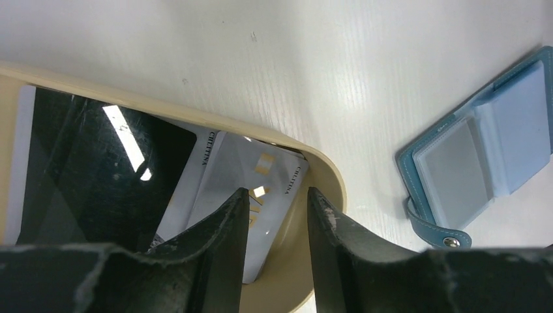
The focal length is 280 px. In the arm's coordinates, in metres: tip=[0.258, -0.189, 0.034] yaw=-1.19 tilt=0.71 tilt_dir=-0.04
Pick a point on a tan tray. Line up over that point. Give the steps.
Tan tray: at (281, 289)
Spot straight below the gripper: (270, 185)
Gap right in the picture ≈ 0.000 m
Gap up in the picture ≈ -0.058 m
Picture right, in the arm's axes = (cos(yaw), sin(yaw)) = (cos(-1.19), sin(-1.19)) = (0.372, -0.928)
Picture up, in the arm's axes = (-sin(yaw), cos(yaw)) = (0.928, 0.372)
Move = gap right * picture right + gap up * picture up = 0.000 * (0.372, -0.928) + (-0.058) * (0.928, 0.372) = (-0.054, -0.022) m
Goal = tip + move = (0.258, -0.189) + (-0.054, -0.022) = (0.204, -0.211) m
Length of the move = sqrt((-0.054)^2 + (-0.022)^2) = 0.058 m
Lined up before the move (within 0.02 m)? 0.058 >= 0.02, so no
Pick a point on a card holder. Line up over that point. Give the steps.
Card holder: at (482, 151)
Spot straight below the gripper: (270, 185)
Gap right in the picture ≈ 0.184 m
Gap up in the picture ≈ 0.002 m
Picture right, in the arm's axes = (cos(yaw), sin(yaw)) = (cos(-1.19), sin(-1.19)) = (0.372, -0.928)
Picture up, in the arm's axes = (-sin(yaw), cos(yaw)) = (0.928, 0.372)
Move = gap right * picture right + gap up * picture up = 0.184 * (0.372, -0.928) + 0.002 * (0.928, 0.372) = (0.070, -0.170) m
Goal = tip + move = (0.258, -0.189) + (0.070, -0.170) = (0.328, -0.359) m
Length of the move = sqrt(0.070^2 + (-0.170)^2) = 0.184 m
Lined up before the move (within 0.02 m)? 0.184 >= 0.02, so no
